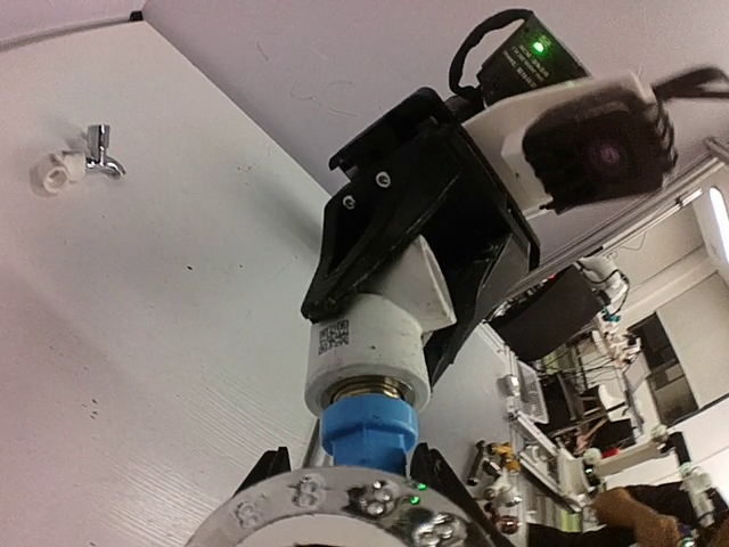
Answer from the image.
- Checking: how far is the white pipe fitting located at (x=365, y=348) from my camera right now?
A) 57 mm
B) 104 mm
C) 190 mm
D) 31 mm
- B
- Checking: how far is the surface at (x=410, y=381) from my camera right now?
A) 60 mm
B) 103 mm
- B
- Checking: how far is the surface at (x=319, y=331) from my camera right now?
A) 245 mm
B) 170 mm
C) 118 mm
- C
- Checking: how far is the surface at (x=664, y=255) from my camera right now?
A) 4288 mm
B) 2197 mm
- A
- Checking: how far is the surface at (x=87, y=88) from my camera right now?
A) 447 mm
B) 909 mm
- A
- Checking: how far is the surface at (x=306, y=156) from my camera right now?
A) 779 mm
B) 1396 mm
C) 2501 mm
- A
